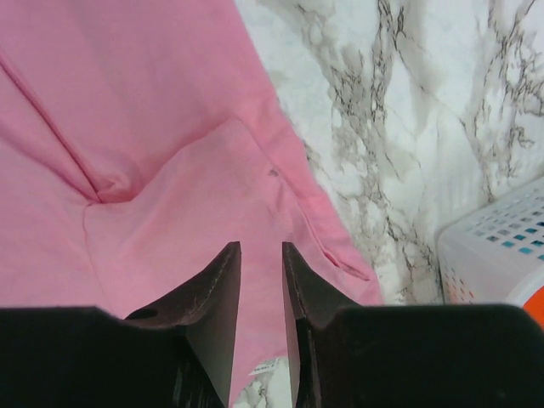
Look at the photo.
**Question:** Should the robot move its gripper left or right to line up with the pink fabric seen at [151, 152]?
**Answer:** Left.

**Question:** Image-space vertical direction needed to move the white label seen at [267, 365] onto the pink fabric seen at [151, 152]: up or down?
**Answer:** Up.

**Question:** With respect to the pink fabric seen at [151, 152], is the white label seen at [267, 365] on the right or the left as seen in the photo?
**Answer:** Right.

